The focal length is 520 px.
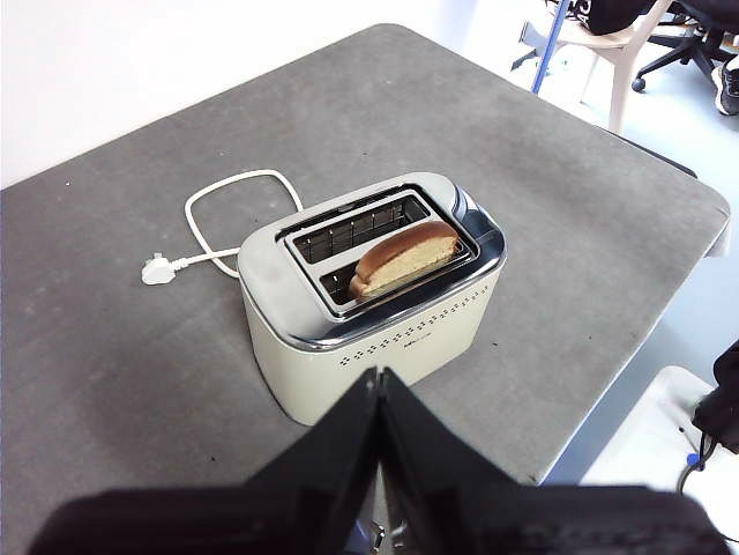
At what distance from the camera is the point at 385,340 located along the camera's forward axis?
1.517 feet

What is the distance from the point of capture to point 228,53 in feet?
2.96

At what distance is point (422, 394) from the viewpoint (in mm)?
599

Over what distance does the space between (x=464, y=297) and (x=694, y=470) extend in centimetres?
32.8

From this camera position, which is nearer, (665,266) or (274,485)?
(274,485)

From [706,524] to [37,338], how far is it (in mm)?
693

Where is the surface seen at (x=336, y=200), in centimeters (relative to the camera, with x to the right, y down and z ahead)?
(-4.2, -7.8, 52.9)

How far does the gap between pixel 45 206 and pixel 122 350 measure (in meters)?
0.28

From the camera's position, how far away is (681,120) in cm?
227.0

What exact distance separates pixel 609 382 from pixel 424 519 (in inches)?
24.70

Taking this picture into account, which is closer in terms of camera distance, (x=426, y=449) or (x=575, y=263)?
(x=426, y=449)

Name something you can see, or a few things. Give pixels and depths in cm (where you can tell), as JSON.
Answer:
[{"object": "grey table", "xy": [554, 197], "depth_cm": 83.3}, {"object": "white power cord", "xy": [191, 216]}]

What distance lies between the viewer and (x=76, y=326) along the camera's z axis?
2.019ft

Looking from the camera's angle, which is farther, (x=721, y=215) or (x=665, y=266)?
(x=721, y=215)

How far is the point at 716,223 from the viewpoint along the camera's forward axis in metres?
0.82

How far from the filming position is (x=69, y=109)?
29.61 inches

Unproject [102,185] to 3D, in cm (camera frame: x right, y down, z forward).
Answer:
(-39.8, -13.4, 76.1)

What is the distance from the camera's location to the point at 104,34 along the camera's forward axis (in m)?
0.73
